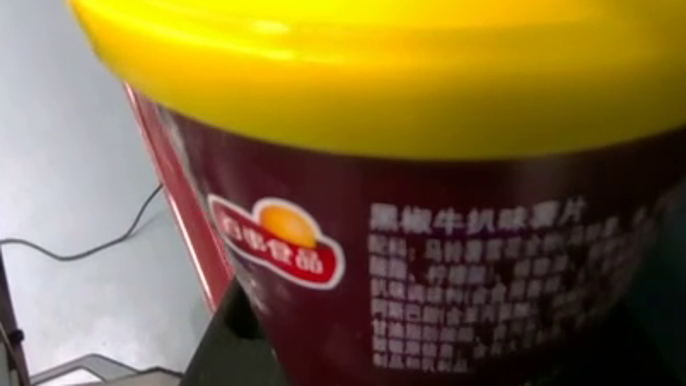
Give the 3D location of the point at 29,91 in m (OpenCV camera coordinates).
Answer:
(-0.820, -0.267, 1.476)

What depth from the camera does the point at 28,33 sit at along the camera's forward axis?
1556mm

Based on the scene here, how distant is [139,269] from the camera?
4.263 ft

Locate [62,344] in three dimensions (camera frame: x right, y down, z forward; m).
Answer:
(-0.610, 0.329, 1.226)

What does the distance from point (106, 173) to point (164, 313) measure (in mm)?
386

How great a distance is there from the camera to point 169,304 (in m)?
1.263

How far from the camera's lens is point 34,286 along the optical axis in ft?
4.210

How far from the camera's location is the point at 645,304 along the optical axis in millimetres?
348

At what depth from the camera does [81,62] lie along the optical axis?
4.981 feet

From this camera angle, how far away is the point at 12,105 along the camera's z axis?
1458 mm

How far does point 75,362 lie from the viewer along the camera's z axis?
1026mm

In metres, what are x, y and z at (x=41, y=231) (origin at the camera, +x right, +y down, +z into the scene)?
(-0.703, 0.090, 1.317)

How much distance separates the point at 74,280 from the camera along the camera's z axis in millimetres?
1289
